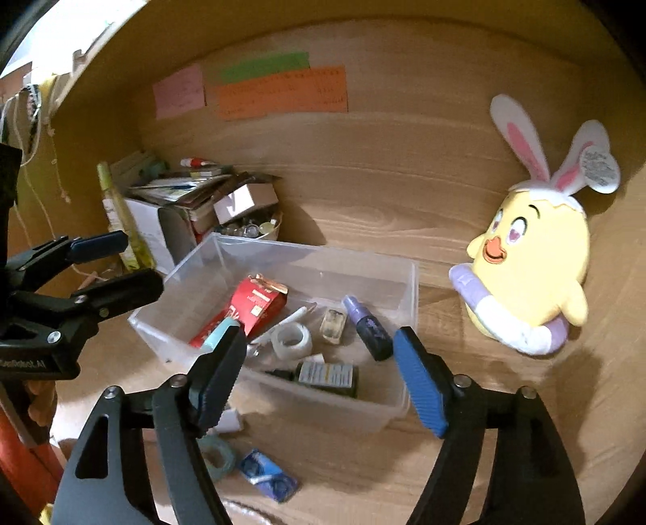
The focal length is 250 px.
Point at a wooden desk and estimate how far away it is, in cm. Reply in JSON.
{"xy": [404, 210], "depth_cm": 32.7}
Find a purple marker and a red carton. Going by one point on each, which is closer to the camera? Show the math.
Purple marker: pixel (370, 328), depth: about 23.7 cm
Red carton: pixel (246, 311), depth: about 27.4 cm
Depths: 23.7 < 27.4
Closer to the camera: purple marker
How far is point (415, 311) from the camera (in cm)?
19.3
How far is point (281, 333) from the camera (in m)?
0.243
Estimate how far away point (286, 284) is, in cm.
32.0
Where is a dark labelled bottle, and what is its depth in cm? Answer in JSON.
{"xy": [327, 374], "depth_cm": 18.8}
